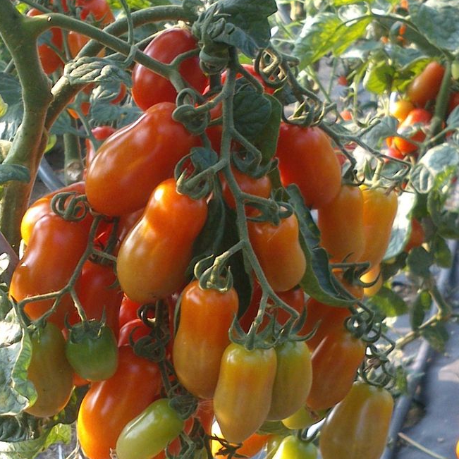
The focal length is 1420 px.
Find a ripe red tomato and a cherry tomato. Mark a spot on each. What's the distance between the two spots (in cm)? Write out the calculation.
Ripe red tomato: at (161, 244), depth ≈ 64.8 cm
Cherry tomato: at (136, 162), depth ≈ 66.8 cm
Offset across the image ≈ 4.0 cm
Depth offset = 66.8 - 64.8 = 2.0 cm
Total distance = √(offset across the image² + depth offset²) = √(4.0² + 2.0²) = 4.5 cm
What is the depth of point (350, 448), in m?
0.782
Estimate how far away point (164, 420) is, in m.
0.699
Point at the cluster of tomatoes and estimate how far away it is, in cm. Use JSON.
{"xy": [197, 335], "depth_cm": 65.2}
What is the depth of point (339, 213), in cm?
72.0
